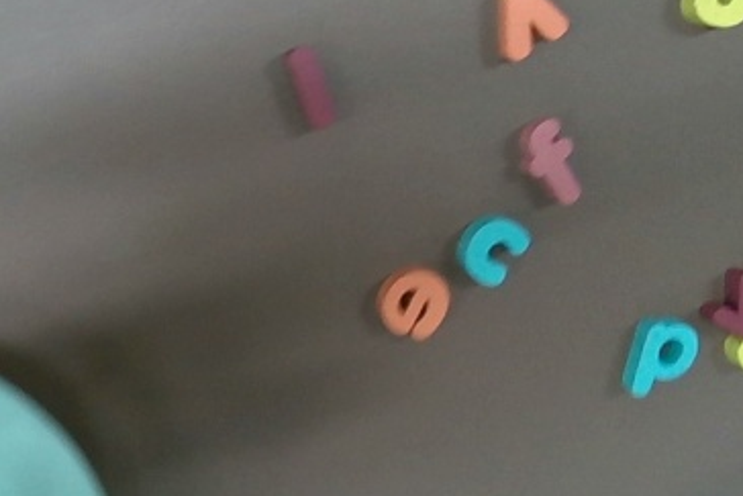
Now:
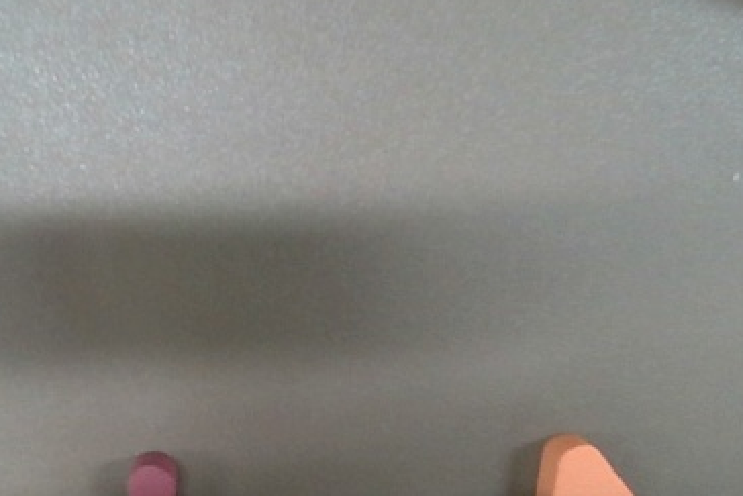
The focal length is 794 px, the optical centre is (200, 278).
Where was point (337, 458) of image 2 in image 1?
[381, 26]
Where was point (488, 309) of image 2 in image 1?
out of view
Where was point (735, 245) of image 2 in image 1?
out of view
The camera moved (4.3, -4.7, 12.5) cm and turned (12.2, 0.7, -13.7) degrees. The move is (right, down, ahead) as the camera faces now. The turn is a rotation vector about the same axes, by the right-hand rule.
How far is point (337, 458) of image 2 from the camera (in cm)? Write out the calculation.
In image 1: (381, 26)
Lens distortion: small
Corrected for the turn = (381, 26) rotated by (-12.2, -0.7, 13.7) degrees = (397, 248)
Shift in y = 248 - 458 = -210 px
Pixels from centre = 248 - 278 = -30 px
Depth = (focal length × move down - pixels from centre × move ahead) / shift = (794 × (-4.7) - (-30) × 12.5) / (-210) = (-3731.8 - (-375)) / (-210) = -3356.8 / (-210) = 16.0 cm
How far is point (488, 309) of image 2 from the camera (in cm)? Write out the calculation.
In image 1: out of view, so can't triangulate
Depth ≈ 15.7 cm
